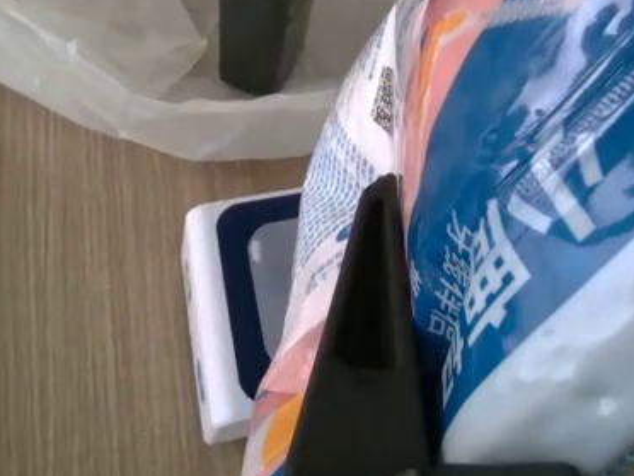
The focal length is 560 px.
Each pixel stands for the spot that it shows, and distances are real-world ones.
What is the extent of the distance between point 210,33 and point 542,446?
0.340 metres

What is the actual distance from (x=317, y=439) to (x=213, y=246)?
0.564 ft

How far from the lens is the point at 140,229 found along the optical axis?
0.292 m

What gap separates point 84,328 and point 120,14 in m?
0.185

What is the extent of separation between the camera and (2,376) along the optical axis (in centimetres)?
25.4

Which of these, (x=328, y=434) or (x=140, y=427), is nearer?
(x=328, y=434)

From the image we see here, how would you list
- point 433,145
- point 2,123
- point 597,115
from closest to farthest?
point 597,115 < point 433,145 < point 2,123

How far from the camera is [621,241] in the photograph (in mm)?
51

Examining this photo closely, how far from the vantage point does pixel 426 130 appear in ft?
0.260

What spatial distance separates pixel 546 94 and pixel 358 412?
0.045 meters

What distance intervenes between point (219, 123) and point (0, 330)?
135mm

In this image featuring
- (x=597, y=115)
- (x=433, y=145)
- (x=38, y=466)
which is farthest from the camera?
(x=38, y=466)

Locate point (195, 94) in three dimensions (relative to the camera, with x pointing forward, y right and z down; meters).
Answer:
(0.323, -0.069, -0.082)

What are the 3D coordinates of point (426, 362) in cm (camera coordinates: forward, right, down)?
(7.7, 1.5, 1.7)

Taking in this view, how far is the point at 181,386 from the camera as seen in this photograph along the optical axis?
0.263 m

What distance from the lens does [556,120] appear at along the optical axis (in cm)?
5.8

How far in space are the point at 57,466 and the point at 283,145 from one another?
178 mm

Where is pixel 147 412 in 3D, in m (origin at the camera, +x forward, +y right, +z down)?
(0.256, -0.075, 0.078)

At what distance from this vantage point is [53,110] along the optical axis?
309 millimetres

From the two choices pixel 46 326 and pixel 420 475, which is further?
pixel 46 326

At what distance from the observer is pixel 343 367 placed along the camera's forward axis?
3.07 inches

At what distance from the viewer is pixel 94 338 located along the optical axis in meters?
0.266

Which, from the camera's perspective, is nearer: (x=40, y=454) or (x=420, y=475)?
(x=420, y=475)
